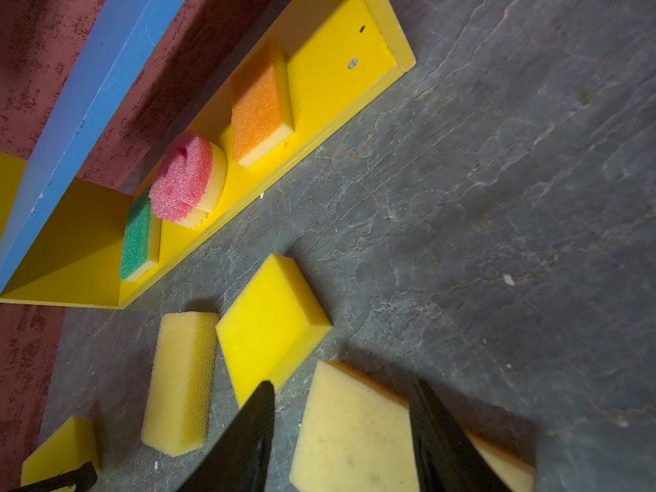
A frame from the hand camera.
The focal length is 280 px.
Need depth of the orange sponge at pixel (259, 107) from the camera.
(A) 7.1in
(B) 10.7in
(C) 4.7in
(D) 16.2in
B
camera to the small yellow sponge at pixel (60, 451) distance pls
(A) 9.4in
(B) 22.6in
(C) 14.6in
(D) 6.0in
C
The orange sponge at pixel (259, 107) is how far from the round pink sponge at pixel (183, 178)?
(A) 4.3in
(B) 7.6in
A
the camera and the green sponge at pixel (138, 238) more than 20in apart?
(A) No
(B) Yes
A
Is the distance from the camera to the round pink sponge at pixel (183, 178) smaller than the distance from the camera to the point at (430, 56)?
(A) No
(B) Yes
A
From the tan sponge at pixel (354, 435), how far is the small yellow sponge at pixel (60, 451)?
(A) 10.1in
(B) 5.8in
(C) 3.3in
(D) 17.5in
D
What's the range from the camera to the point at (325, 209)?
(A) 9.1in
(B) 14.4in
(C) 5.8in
A
